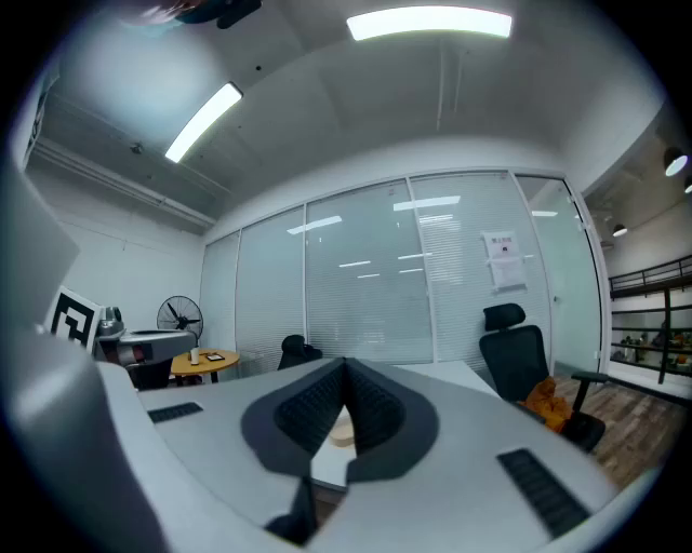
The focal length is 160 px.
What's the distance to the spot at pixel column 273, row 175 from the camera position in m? 2.05m
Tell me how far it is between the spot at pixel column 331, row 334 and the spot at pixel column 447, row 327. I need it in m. 0.94m
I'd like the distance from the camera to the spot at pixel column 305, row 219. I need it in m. 1.67m
